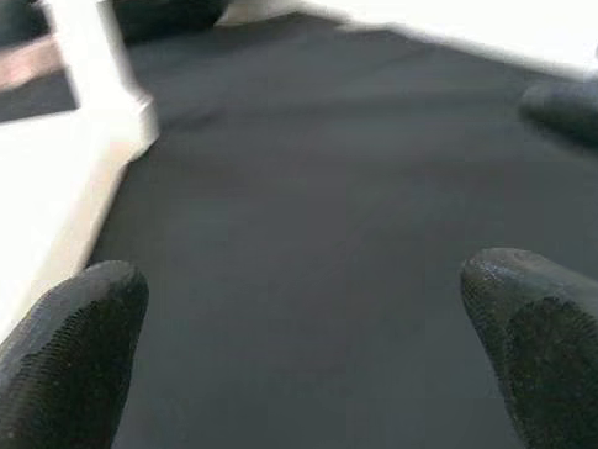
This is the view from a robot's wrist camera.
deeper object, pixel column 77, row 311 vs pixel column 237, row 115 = Pixel column 237, row 115.
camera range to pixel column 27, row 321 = 7 cm.
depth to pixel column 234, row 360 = 26 cm.
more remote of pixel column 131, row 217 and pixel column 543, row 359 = Pixel column 131, row 217.
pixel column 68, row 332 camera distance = 7 cm.
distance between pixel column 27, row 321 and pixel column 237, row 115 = 49 cm.
